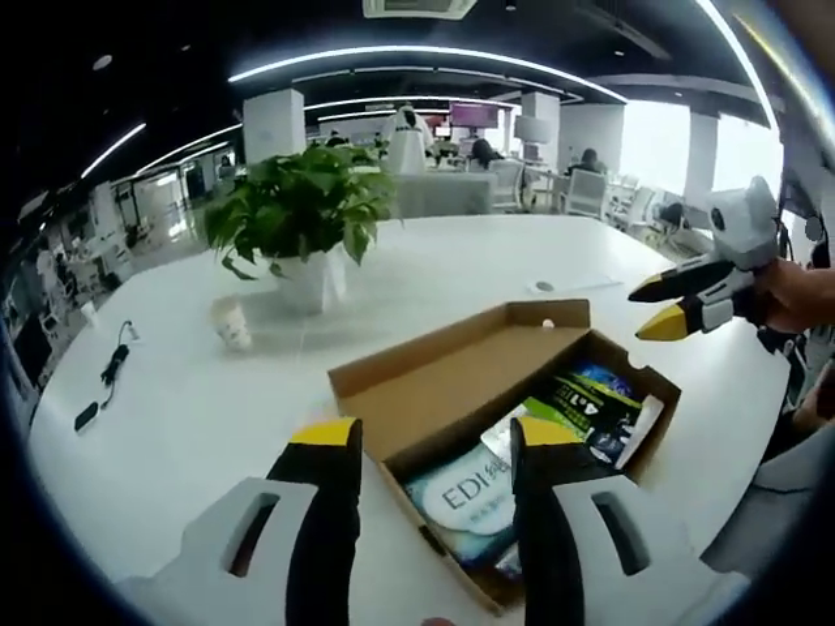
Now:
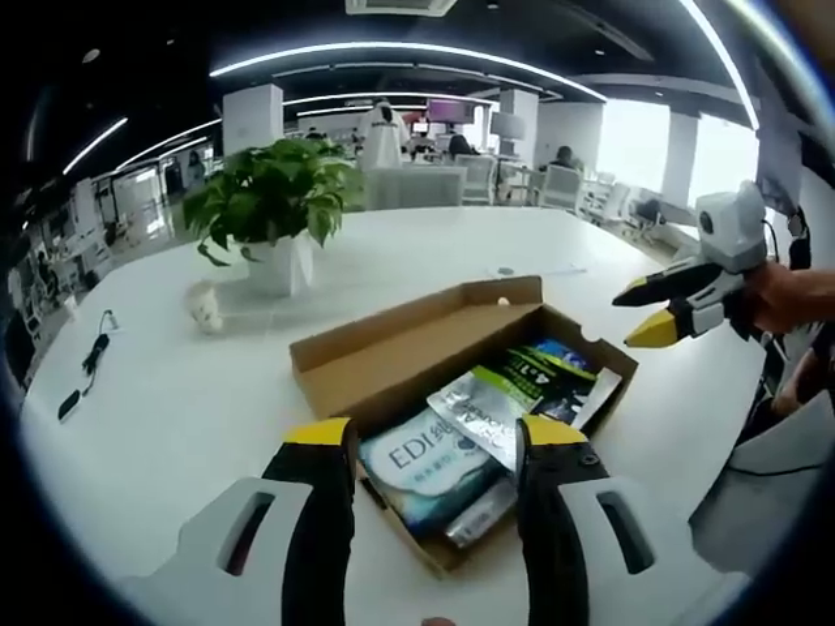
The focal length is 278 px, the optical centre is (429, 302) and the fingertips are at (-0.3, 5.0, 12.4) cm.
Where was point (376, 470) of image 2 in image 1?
[430, 511]
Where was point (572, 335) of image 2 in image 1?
[618, 362]
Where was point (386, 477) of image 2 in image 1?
[440, 519]
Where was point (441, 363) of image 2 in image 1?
[491, 393]
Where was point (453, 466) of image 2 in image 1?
[508, 505]
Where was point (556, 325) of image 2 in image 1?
[603, 351]
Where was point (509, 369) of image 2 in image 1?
[559, 400]
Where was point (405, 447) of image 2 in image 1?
[459, 488]
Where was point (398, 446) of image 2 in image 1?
[452, 486]
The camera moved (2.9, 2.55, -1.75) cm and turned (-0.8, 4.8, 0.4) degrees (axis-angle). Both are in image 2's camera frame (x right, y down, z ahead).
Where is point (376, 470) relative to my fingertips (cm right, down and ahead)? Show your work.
Match in image 1: (430, 511)
Lens distortion: too large to triangulate
Depth ≈ 18.8 cm
Right of the camera ≈ -4.2 cm
Down from the camera ≈ 13.3 cm
From the fingertips = (right, down, depth) - fingertips = (-4.2, 13.3, 18.8) - (-0.3, 5.0, 12.4) = (-3.9, 8.3, 6.4) cm
Between the fingers? no
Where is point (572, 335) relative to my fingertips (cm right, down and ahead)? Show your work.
Match in image 1: (618, 362)
Lens distortion: too large to triangulate
Depth ≈ 31.1 cm
Right of the camera ≈ 17.7 cm
Down from the camera ≈ 4.1 cm
From the fingertips = (right, down, depth) - fingertips = (17.7, 4.1, 31.1) - (-0.3, 5.0, 12.4) = (18.0, -0.9, 18.7) cm
Between the fingers? no
